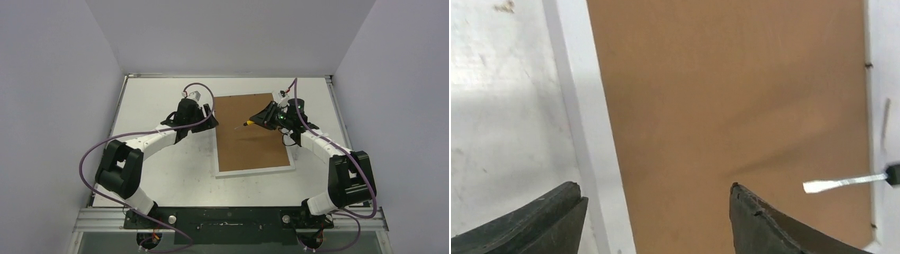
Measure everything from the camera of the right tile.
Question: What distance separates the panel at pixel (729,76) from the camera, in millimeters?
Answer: Relative to the camera, the panel at pixel (729,76) sits at a depth of 272mm.

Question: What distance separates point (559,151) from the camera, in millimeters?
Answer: Relative to the camera, point (559,151) sits at a depth of 218mm.

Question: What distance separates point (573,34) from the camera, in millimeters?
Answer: Relative to the camera, point (573,34) sits at a depth of 204mm.

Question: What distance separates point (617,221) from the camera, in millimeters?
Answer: Relative to the camera, point (617,221) sits at a depth of 223mm.

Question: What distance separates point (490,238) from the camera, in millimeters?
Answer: Relative to the camera, point (490,238) sits at a depth of 81mm.

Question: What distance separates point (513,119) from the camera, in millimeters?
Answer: Relative to the camera, point (513,119) sits at a depth of 203mm.

